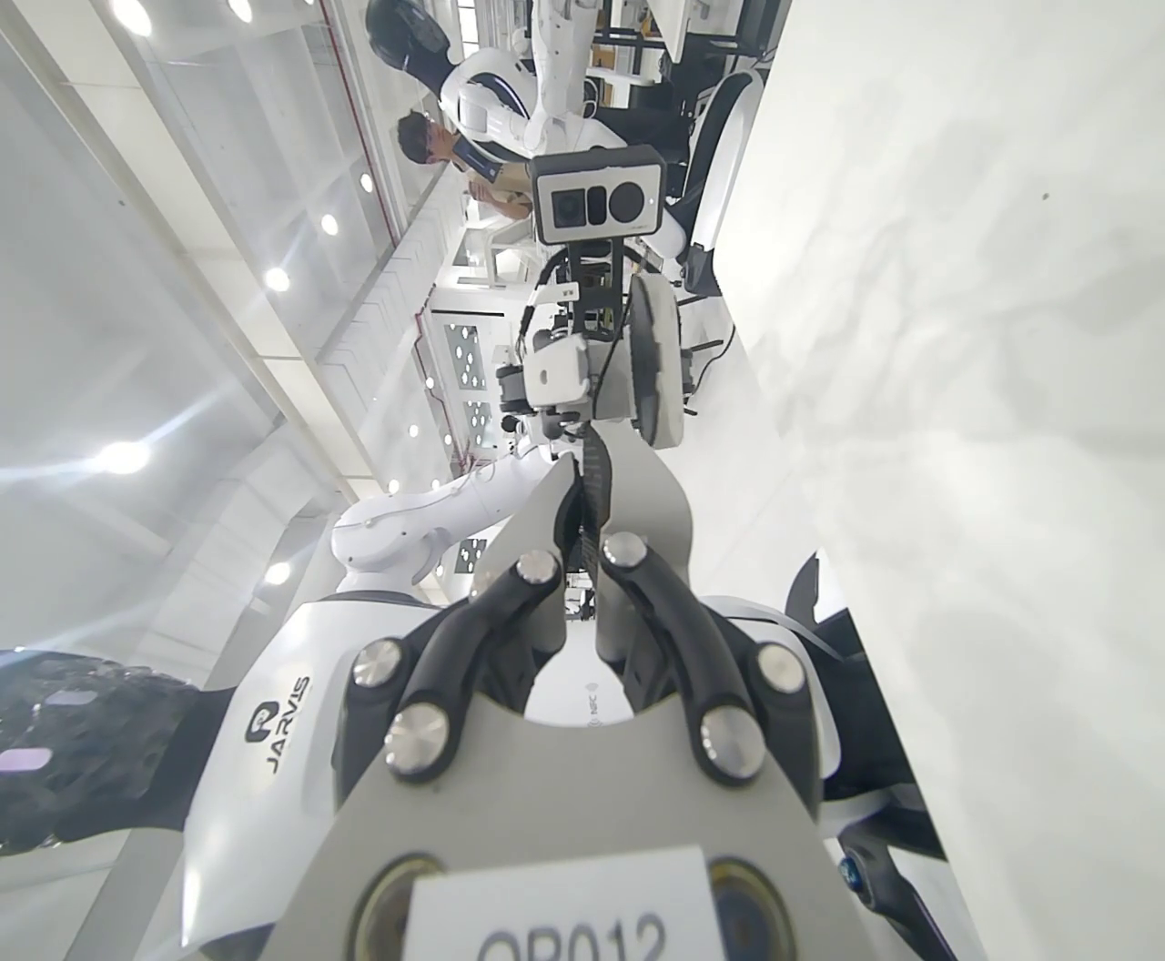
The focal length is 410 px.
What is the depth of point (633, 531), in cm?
9.5
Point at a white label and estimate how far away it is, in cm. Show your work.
Location: (644, 905)
Edge pixels: (410, 903), (713, 903)
Size in the image = 713 - 410 = 303 px
True size ≈ 3.3 cm
Distance from the camera = focal length × true size / size in the image = 410 × 3.3 / 303 = 4.5 cm
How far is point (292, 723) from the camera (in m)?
0.348
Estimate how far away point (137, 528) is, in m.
2.516
